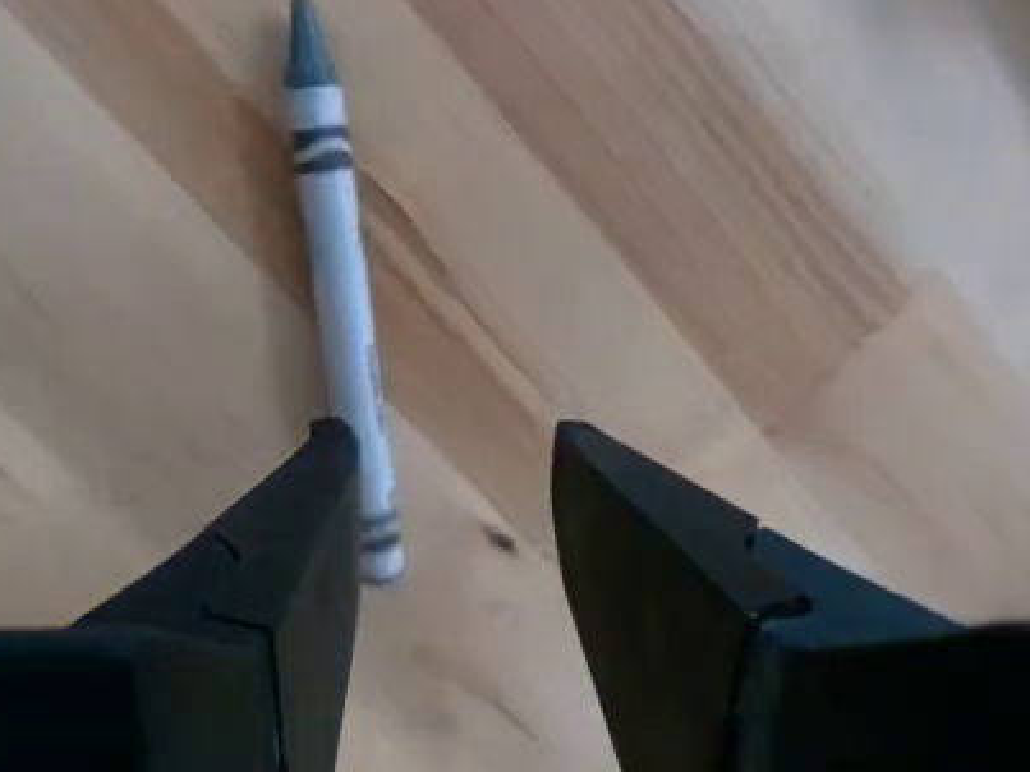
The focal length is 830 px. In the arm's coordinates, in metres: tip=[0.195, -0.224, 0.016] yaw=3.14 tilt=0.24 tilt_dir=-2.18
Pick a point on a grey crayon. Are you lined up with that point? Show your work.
Grey crayon: at (336, 277)
Spot straight below the gripper: (432, 398)
Offset right in the image: about -0.017 m
Offset up in the image: about 0.021 m
Image right, in the arm's axes = (cos(yaw), sin(yaw)) = (cos(3.14), sin(3.14)) = (-1.000, 0.002)
Image up, in the arm's axes = (-sin(yaw), cos(yaw)) = (-0.002, -1.000)
Move = offset right * image right + offset up * image up = -0.017 * (-1.000, 0.002) + 0.021 * (-0.002, -1.000) = (0.017, -0.021) m
Target = tip + move = (0.195, -0.224) + (0.017, -0.021) = (0.212, -0.245) m
Distance to move = sqrt(0.017^2 + (-0.021)^2) = 0.027 m
Lined up (within 0.02 m)? 0.027 >= 0.02, so no
